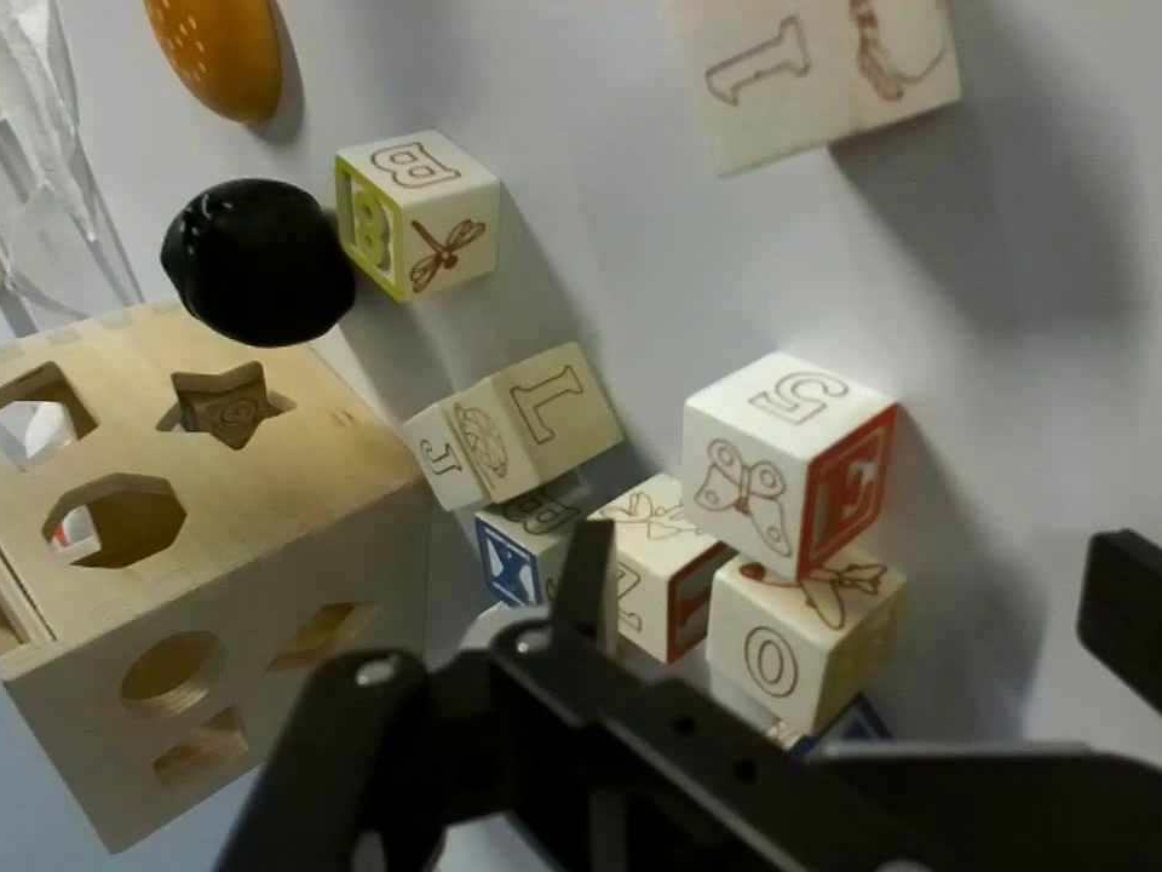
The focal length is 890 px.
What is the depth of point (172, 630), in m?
0.294
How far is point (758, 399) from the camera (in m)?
0.177
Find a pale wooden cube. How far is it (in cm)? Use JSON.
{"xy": [418, 195], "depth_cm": 22.1}
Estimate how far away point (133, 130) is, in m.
0.419
